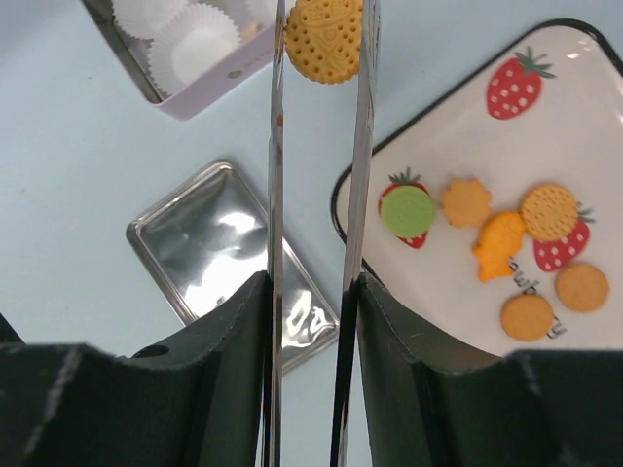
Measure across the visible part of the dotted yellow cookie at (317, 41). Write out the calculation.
Actual size: about 3.8 cm
Endpoints: (285, 41), (360, 41)
Size in pixels = 360 - 285 = 75 px
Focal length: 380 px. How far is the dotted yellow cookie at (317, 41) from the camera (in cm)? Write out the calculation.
Depth = focal length * actual size / size in pixels = 380 * 3.8 / 75 = 19.3 cm
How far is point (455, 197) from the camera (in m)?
0.318
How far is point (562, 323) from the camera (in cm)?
33.1
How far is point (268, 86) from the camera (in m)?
0.336
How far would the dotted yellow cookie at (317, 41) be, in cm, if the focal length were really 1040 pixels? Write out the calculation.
Depth = focal length * actual size / size in pixels = 1040 * 3.8 / 75 = 52.7 cm
